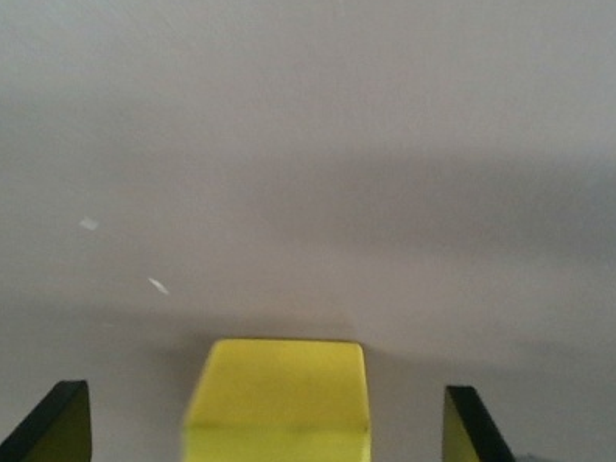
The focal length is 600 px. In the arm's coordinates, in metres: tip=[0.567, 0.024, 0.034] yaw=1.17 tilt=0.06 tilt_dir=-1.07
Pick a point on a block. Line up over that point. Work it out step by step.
Block: at (277, 444)
Going straight down, the gripper lands at: (272, 400)
Offset right in the picture ≈ 0.003 m
Offset up in the picture ≈ -0.003 m
Picture right, in the arm's axes = (cos(yaw), sin(yaw)) = (cos(1.17), sin(1.17)) = (0.390, 0.921)
Picture up, in the arm's axes = (-sin(yaw), cos(yaw)) = (-0.921, 0.390)
Move = offset right × picture right + offset up × picture up = 0.003 × (0.390, 0.921) + (-0.003) × (-0.921, 0.390) = (0.004, 0.002) m
Goal = tip + move = (0.567, 0.024) + (0.004, 0.002) = (0.571, 0.026) m
Length of the move = √(0.004² + 0.002²) = 0.004 m
Lined up before the move (within 0.02 m)? 0.004 < 0.02, so yes
